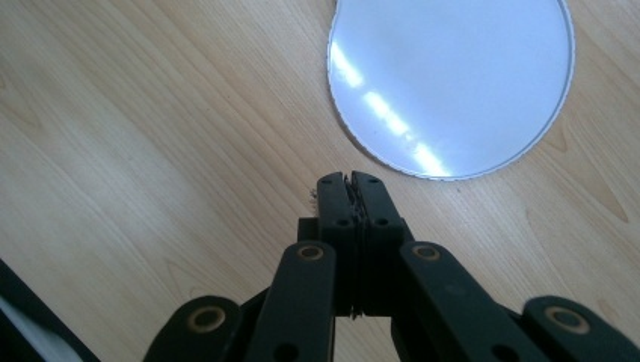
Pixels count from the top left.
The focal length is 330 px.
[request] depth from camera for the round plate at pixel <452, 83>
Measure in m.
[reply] 0.231 m
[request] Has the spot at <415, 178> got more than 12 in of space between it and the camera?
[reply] no
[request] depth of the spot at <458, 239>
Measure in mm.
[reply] 247 mm
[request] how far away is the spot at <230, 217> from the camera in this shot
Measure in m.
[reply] 0.251 m
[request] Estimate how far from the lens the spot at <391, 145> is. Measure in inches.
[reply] 9.1 in
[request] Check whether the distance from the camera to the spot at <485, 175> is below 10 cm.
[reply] no
